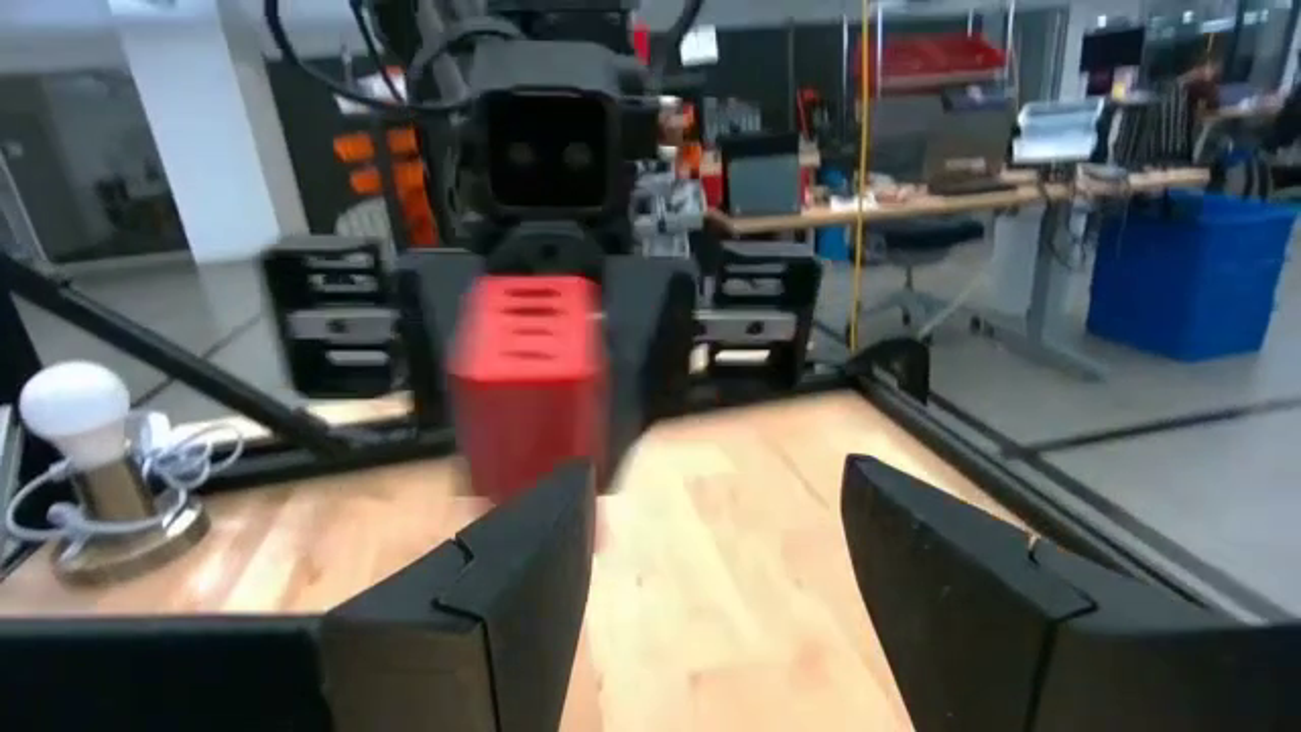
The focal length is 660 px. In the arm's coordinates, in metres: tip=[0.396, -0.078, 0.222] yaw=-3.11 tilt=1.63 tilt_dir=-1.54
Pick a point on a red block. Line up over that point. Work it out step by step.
Red block: at (525, 383)
Spot straight below the gripper: below the image
Gap right in the image ≈ -0.034 m
Gap up in the image ≈ 0.024 m
Image right, in the arm's axes = (cos(yaw), sin(yaw)) = (cos(-3.11), sin(-3.11)) = (-1.000, -0.032)
Image up, in the arm's axes = (-sin(yaw), cos(yaw)) = (0.032, -1.000)
Move = gap right × image right + gap up × image up = -0.034 × (-1.000, -0.032) + 0.024 × (0.032, -1.000) = (0.035, -0.023) m
Target = tip + move = (0.396, -0.078) + (0.035, -0.023) = (0.431, -0.101) m
Distance to move = √(0.035² + (-0.023)²) = 0.042 m
Lined up before the move (within 0.02 m)? 0.042 ≥ 0.02, so no
